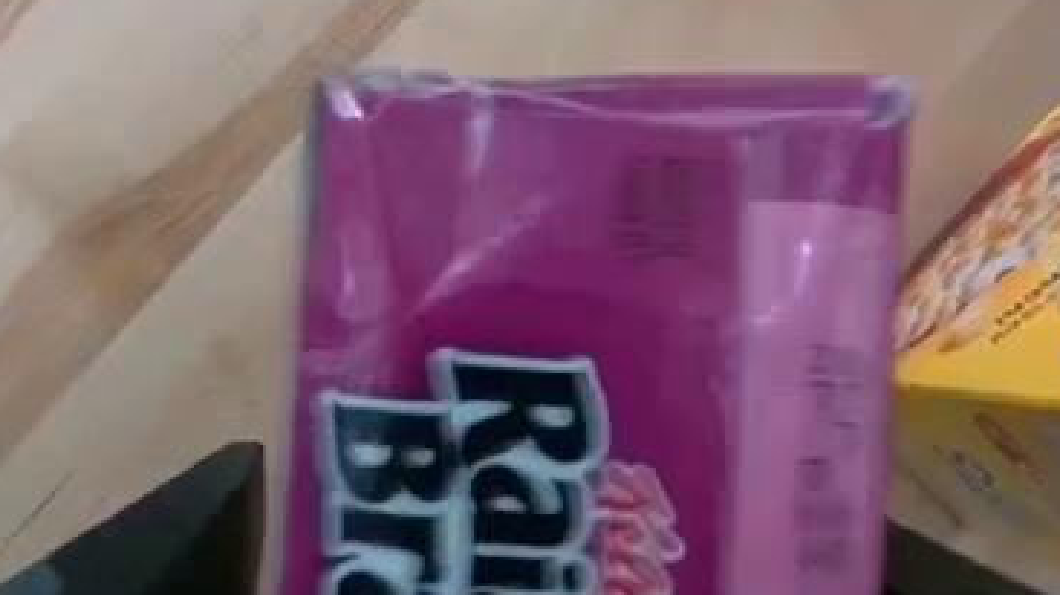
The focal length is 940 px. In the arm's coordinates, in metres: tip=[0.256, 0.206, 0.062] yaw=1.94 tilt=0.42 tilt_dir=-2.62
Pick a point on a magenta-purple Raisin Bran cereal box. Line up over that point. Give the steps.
Magenta-purple Raisin Bran cereal box: pixel (590, 463)
Going straight down, the gripper lands at: (494, 488)
Gap right in the picture ≈ 0.006 m
Gap up in the picture ≈ 0.006 m
Picture right, in the arm's axes = (cos(yaw), sin(yaw)) = (cos(1.94), sin(1.94)) = (-0.361, 0.933)
Picture up, in the arm's axes = (-sin(yaw), cos(yaw)) = (-0.933, -0.361)
Move = gap right × picture right + gap up × picture up = 0.006 × (-0.361, 0.933) + 0.006 × (-0.933, -0.361) = (-0.008, 0.003) m
Goal = tip + move = (0.256, 0.206) + (-0.008, 0.003) = (0.248, 0.209) m
Distance to move = √((-0.008)² + 0.003²) = 0.009 m
Lined up to begin with (within 0.02 m)? 0.009 < 0.02, so yes
